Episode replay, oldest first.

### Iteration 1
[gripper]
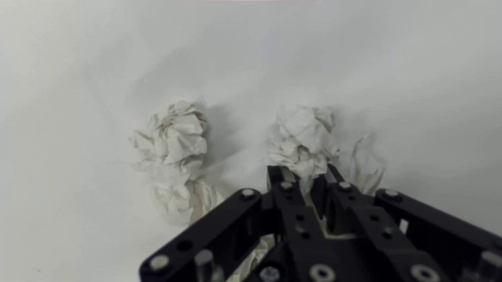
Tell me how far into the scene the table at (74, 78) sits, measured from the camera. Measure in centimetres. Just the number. 16.0
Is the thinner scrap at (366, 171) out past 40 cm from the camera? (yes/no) No.
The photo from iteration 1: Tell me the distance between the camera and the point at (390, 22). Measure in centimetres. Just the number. 14.4
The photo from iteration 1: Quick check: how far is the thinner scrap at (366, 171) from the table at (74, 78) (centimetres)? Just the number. 19.2

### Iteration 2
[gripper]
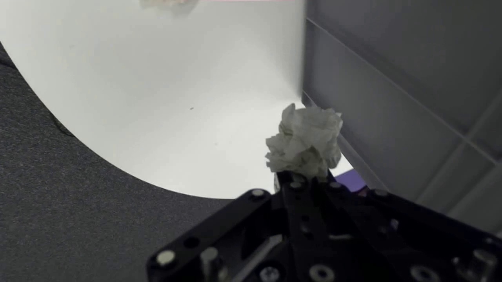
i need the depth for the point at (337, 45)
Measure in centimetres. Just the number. 43.7

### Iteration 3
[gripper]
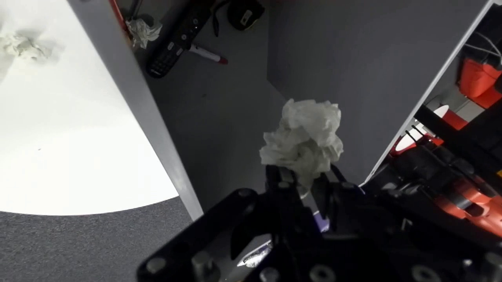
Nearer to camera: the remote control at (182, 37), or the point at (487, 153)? remote control at (182, 37)
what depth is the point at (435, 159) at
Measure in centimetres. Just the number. 161.9

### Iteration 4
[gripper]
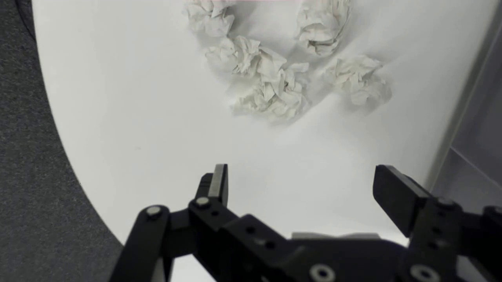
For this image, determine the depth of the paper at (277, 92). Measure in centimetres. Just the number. 26.4
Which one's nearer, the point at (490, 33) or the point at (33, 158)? point at (490, 33)
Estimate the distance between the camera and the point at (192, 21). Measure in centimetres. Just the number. 22.4
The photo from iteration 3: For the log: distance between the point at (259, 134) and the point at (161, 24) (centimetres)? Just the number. 35.3
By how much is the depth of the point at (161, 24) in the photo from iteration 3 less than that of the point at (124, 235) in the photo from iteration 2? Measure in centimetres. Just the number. 153.4
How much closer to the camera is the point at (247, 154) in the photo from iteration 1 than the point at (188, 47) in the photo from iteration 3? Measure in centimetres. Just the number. 43.7
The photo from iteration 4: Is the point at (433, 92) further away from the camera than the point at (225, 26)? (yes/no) Yes.
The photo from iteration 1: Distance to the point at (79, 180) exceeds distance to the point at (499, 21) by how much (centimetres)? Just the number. 4.6
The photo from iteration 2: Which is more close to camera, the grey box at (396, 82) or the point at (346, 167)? grey box at (396, 82)
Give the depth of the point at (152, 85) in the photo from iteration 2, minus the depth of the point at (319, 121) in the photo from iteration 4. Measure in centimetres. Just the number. 17.5
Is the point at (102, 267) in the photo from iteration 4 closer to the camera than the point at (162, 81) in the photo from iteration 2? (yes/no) No.
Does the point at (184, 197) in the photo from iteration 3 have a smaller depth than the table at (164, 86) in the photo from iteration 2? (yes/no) Yes.
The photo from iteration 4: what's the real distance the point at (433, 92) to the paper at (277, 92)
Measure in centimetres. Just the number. 19.0
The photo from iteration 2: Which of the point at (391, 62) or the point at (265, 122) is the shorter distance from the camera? point at (391, 62)
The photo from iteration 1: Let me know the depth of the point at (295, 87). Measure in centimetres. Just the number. 15.9
